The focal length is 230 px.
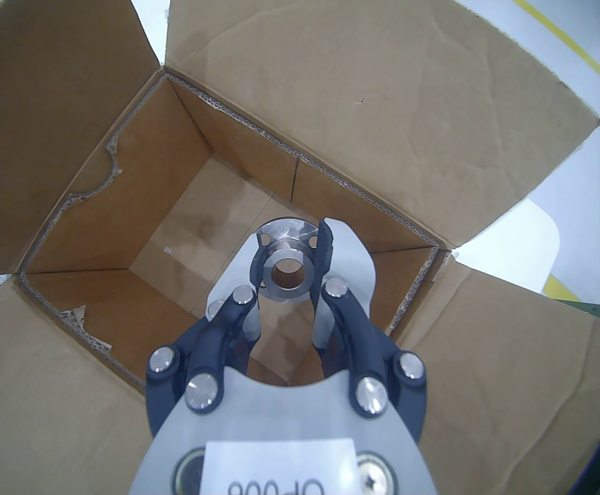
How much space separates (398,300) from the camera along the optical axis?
0.191 meters

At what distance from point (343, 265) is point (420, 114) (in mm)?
117

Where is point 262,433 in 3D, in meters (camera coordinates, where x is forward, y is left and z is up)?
(0.051, 0.006, -0.045)

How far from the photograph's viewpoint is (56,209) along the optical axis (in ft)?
0.618

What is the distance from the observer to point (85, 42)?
131 millimetres

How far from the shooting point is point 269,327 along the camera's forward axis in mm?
328

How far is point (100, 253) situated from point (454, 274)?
0.370 m

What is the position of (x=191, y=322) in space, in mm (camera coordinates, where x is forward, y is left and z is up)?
(309, 134, -112)

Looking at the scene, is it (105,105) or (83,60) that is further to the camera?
(105,105)

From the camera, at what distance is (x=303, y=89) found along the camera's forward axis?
0.152 m

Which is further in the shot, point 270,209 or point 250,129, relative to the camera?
point 270,209

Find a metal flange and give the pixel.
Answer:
[283, 262]

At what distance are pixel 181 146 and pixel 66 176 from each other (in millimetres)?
124

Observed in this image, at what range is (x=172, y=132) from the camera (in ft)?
0.807

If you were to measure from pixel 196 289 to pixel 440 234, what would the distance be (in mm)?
313

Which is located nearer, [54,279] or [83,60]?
[83,60]

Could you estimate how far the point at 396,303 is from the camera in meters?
0.191

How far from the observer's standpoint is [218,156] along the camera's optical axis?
1.136 ft

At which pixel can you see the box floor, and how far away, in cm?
(211, 220), 34.1 cm
